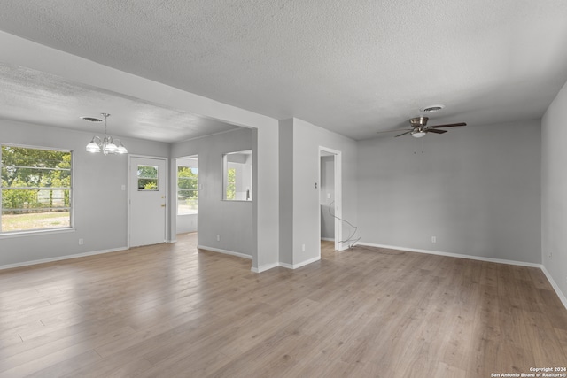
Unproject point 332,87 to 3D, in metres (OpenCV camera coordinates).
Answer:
(0.59, -1.21, 3.30)

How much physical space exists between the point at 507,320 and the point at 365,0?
3.27m

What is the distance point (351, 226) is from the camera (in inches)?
257

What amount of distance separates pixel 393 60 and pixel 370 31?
0.61 m

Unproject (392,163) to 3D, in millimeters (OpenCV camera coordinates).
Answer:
(2465, -584, 6293)

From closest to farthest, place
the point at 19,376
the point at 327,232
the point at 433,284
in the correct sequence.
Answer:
the point at 19,376
the point at 433,284
the point at 327,232

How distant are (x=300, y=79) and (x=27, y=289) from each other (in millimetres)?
4550

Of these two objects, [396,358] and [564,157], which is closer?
[396,358]

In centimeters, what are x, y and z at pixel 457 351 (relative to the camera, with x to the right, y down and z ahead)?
(144, 135, 230)

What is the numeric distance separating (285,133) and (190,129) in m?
2.10

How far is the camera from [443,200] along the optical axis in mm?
5648

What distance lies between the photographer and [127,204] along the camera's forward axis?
6484mm

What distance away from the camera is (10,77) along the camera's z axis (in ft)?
9.85

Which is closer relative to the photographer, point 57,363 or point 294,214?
point 57,363

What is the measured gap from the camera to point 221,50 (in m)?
2.42

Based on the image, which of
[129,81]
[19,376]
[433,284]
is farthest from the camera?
[433,284]

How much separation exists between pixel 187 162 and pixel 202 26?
735 cm

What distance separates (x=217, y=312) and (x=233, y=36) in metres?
2.71

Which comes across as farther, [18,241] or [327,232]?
[327,232]

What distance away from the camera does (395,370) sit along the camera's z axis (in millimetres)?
2057

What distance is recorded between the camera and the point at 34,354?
226cm

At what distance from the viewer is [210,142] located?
6.29 m

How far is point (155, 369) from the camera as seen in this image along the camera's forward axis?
6.76 ft
